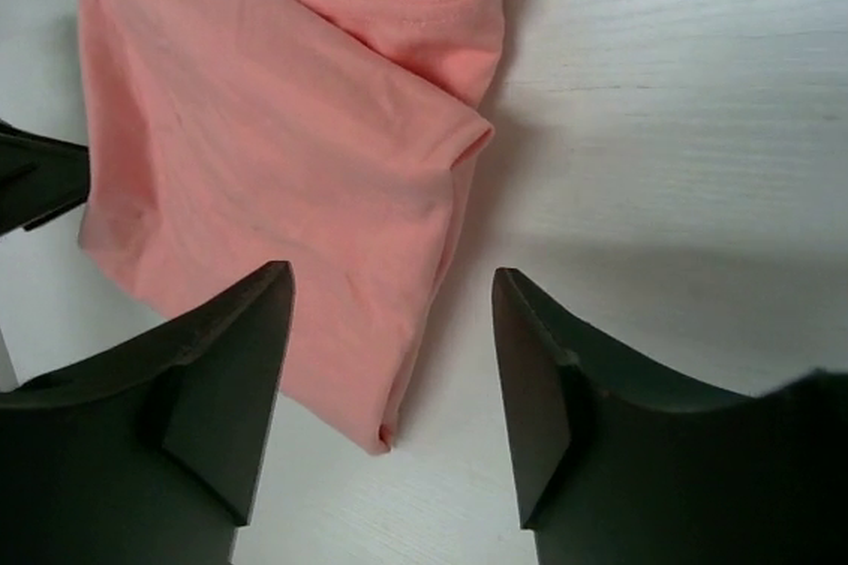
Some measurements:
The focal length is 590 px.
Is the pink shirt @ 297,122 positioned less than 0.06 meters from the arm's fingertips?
nope
